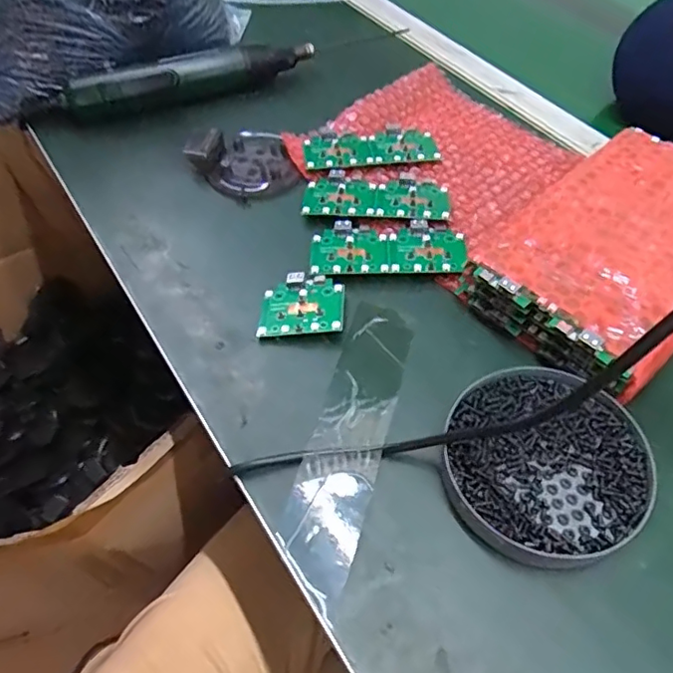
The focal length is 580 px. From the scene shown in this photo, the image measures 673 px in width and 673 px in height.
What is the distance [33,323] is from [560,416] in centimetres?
88.8

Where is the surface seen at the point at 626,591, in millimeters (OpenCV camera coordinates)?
(151, 133, 299)

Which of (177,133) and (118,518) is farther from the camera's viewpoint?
(177,133)

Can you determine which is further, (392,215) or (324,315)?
(392,215)

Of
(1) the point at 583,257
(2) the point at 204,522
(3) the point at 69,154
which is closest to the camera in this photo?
(1) the point at 583,257

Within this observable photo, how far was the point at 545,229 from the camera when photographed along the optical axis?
396 mm

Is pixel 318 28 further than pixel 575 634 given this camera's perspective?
Yes

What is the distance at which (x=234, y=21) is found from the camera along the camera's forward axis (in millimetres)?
645

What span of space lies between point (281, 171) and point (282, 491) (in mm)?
288

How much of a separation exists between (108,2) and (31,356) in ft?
2.066

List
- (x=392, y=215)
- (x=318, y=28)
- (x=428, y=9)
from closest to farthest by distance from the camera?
(x=392, y=215), (x=318, y=28), (x=428, y=9)

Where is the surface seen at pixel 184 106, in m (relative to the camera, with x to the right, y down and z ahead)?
(-0.145, -0.220, 0.549)

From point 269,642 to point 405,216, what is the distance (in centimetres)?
35.0

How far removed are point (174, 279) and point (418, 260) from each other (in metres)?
0.184

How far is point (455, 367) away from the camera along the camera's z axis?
1.272 ft

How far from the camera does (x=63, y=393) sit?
3.173ft

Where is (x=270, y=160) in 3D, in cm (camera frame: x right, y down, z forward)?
(-5.8, -15.5, 50.9)

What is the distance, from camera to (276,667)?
17.47 inches

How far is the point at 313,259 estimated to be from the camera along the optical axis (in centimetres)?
43.0

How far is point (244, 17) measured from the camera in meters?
0.660

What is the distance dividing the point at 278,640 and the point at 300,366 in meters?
0.227

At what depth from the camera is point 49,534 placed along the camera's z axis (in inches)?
16.87

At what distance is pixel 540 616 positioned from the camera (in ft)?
0.968
